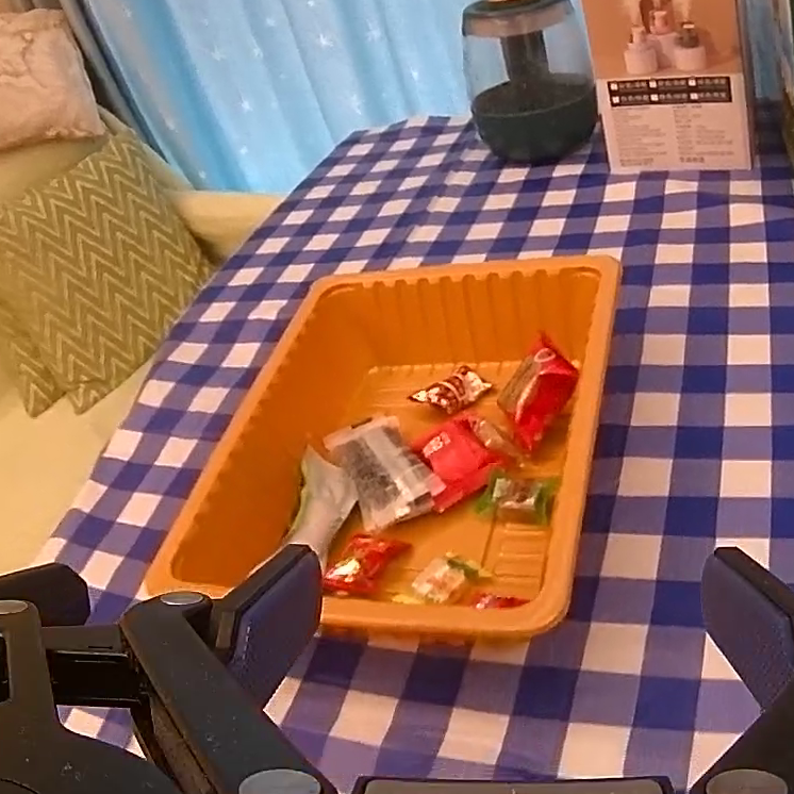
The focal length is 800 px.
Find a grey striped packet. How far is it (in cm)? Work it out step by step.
Pixel: (377, 469)
Edge pixels: (355, 486), (416, 454)
Size in pixels = sqrt((416 - 355)**2 + (486 - 454)**2) = 69 px
Actual size ~ 4.0 cm
Depth = focal length * actual size / size in pixels = 800 * 4.0 / 69 = 46.4 cm
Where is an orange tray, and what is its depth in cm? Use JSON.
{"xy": [228, 464], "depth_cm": 42.6}
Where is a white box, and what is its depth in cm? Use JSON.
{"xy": [673, 62], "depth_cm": 64.0}
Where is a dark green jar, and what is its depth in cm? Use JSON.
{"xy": [526, 78], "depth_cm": 73.9}
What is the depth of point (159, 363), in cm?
62.8
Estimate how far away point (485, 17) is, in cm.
70.7
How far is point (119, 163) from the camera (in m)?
1.30
